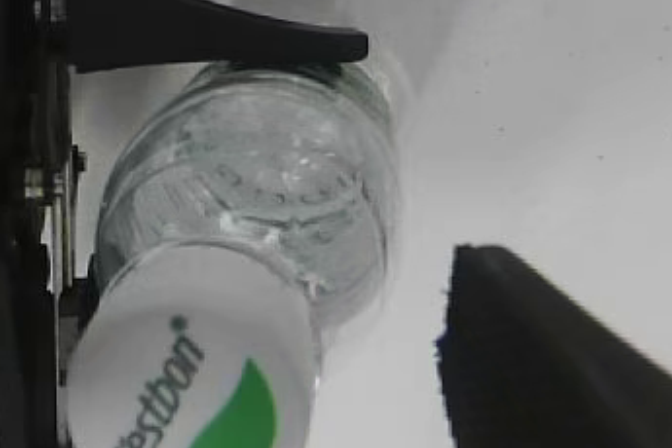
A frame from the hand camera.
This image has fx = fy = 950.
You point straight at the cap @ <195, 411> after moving 0.1 cm left and 0.8 cm down.
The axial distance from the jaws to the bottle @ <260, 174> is 5.2 cm.
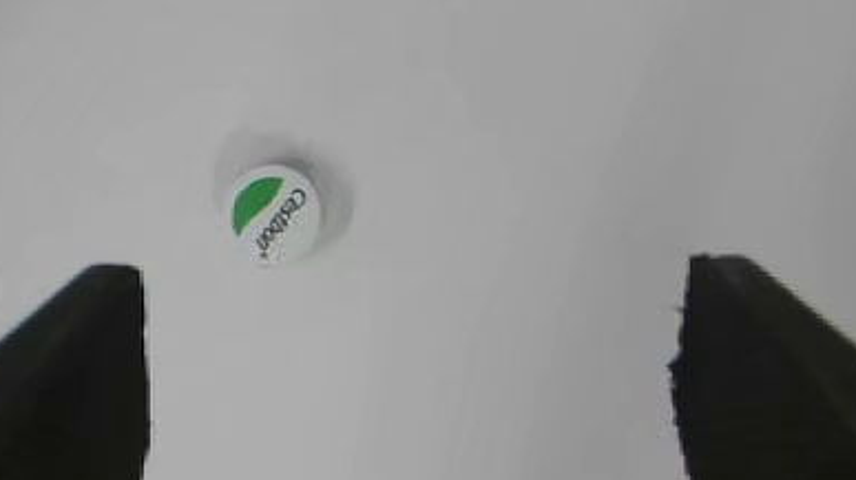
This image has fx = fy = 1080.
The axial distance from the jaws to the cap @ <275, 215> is 18.8 cm.
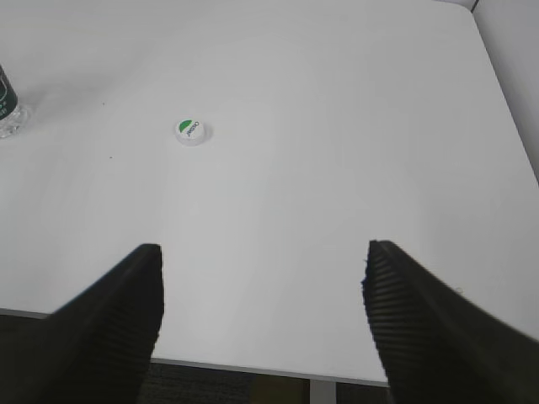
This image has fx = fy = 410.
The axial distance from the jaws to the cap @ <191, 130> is 33.8 cm.
